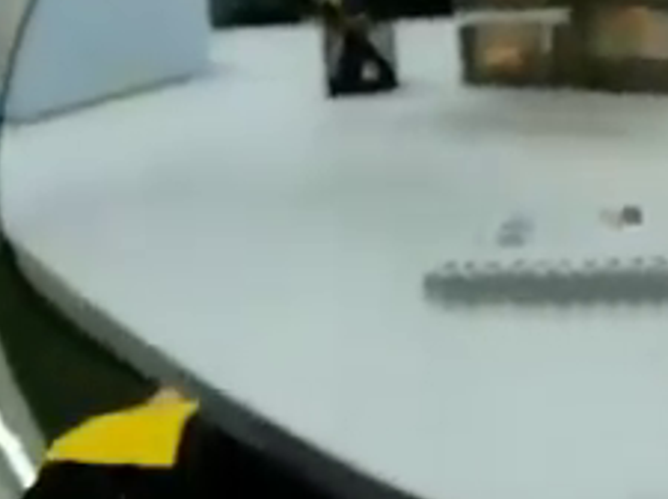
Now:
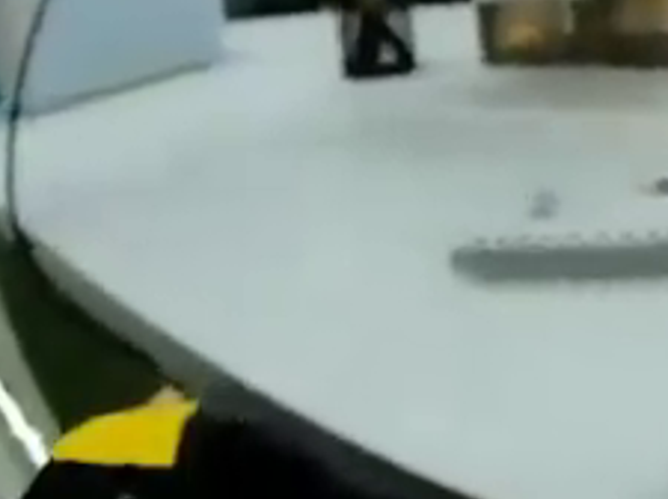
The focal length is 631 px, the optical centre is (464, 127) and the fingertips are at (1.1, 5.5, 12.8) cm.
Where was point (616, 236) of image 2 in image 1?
[582, 263]
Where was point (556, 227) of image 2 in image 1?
[526, 254]
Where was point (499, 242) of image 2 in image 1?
[469, 268]
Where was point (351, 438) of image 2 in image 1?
[348, 460]
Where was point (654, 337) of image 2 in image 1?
[620, 362]
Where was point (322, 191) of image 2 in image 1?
[303, 212]
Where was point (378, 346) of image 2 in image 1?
[359, 366]
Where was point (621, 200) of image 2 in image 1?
[590, 228]
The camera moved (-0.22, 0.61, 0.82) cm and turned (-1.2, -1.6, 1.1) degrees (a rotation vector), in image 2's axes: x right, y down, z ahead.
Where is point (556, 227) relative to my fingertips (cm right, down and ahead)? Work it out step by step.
In image 1: (526, 254)
Lens distortion: too large to triangulate
Estimated depth ≈ 22.2 cm
Right of the camera = (x − centre x) × depth ÷ focal length = (556 − 464) × 22.2 ÷ 631 = 3.2 cm
Down from the camera = (y − centre y) × depth ÷ focal length = (227 − 127) × 22.2 ÷ 631 = 3.5 cm
From the fingertips = (right, down, depth) − fingertips = (3.2, 3.5, 22.2) − (1.1, 5.5, 12.8) = (2.1, -2.0, 9.4) cm
If I closed now, would that point be between the fingertips? no
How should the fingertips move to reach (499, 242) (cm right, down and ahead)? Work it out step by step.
In image 1: (469, 268)
Lens distortion: too large to triangulate
Estimated depth ≈ 21.3 cm
Right of the camera = (x − centre x) × depth ÷ focal length = (499 − 464) × 21.3 ÷ 631 = 1.2 cm
Down from the camera = (y − centre y) × depth ÷ focal length = (242 − 127) × 21.3 ÷ 631 = 3.9 cm
From the fingertips = (right, down, depth) − fingertips = (1.2, 3.9, 21.3) − (1.1, 5.5, 12.8) = (0.1, -1.6, 8.5) cm
If I closed now, would that point be between the fingertips? no
